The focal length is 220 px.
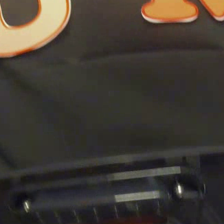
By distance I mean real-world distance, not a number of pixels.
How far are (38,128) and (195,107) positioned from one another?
0.383m

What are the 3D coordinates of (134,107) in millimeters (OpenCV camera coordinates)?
(50, -13, 500)

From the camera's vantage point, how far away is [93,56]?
1.526 feet

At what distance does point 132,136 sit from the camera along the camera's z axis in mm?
525

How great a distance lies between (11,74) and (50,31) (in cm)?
15.3

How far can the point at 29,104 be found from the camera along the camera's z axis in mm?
522

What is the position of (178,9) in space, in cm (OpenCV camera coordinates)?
(13.3, -26.0, 40.7)

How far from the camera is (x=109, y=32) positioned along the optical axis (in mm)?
444

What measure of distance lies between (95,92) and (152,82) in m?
0.125

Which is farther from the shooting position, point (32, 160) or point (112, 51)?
point (32, 160)

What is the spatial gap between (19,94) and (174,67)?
1.192ft

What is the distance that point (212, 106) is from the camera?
1.578 feet

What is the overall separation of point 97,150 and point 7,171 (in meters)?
0.304

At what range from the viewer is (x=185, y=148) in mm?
523

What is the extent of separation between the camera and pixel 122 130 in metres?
0.522

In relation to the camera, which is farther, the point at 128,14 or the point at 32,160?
the point at 32,160

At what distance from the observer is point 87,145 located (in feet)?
1.790

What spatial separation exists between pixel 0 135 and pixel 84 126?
0.247 m

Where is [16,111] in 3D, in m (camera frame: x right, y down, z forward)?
(-0.240, -0.012, 0.532)

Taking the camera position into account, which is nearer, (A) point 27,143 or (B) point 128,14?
(B) point 128,14

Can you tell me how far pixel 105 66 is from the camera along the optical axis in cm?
47.3
